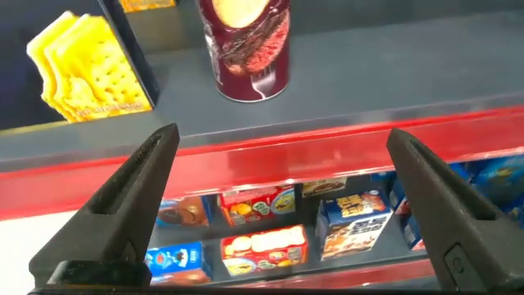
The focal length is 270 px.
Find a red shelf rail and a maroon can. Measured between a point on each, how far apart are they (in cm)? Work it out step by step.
Red shelf rail: at (293, 158), depth ≈ 20.1 cm
Maroon can: at (246, 24), depth ≈ 16.9 cm
Gap across the image ≈ 9.2 cm
Depth gap = 20.1 - 16.9 = 3.2 cm
Total distance = √(gap across the image² + depth gap²) = √(9.2² + 3.2²) = 9.7 cm
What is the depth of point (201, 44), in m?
0.284
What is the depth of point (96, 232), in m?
0.072
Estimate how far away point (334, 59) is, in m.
0.249
